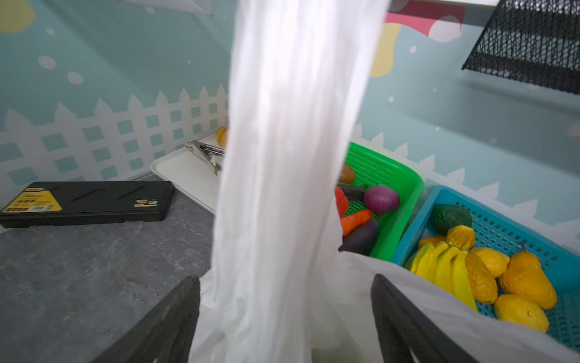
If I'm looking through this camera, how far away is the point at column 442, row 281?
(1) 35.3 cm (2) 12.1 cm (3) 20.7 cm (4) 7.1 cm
1
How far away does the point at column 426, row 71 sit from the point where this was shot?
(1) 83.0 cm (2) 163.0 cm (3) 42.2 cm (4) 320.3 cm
3
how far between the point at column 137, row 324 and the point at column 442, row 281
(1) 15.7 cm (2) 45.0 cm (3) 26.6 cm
2
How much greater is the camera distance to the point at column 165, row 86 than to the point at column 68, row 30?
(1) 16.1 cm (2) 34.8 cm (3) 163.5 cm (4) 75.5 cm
1
